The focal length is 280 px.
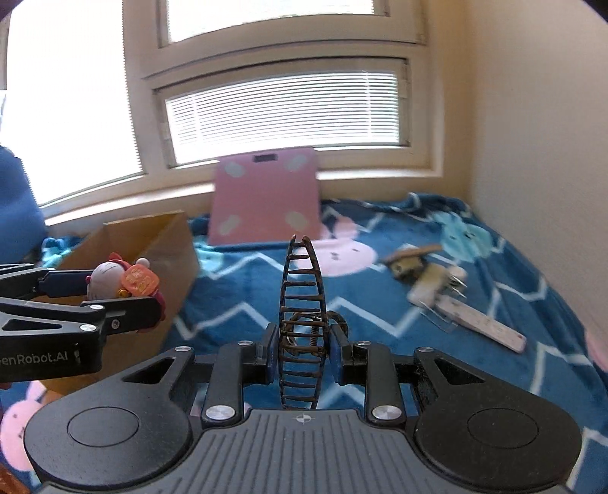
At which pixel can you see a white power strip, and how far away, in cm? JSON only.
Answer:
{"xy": [483, 323], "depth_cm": 33.2}

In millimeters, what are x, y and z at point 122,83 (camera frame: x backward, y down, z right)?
(-609, -551, -553)

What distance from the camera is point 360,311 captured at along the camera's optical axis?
40.8 cm

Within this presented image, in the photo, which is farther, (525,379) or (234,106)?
(234,106)

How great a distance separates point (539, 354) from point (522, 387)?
2.76 inches

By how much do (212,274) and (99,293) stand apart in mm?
377

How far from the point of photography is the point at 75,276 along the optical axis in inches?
6.19

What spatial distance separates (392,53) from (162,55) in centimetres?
61.4

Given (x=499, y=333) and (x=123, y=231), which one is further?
(x=123, y=231)

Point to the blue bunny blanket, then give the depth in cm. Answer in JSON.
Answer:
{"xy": [380, 296], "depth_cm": 43.0}

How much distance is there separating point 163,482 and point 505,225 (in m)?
0.65

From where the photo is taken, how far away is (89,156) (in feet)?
2.40

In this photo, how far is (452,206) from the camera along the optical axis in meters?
0.61

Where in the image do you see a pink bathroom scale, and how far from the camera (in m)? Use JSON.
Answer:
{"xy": [266, 198], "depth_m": 0.646}

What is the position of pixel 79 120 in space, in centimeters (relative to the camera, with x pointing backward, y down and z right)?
(-65.7, -49.1, -77.2)

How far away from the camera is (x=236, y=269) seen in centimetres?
53.6

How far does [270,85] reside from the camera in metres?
0.64

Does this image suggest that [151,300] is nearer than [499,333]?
Yes

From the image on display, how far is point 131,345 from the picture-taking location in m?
0.30

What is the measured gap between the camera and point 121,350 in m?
0.28
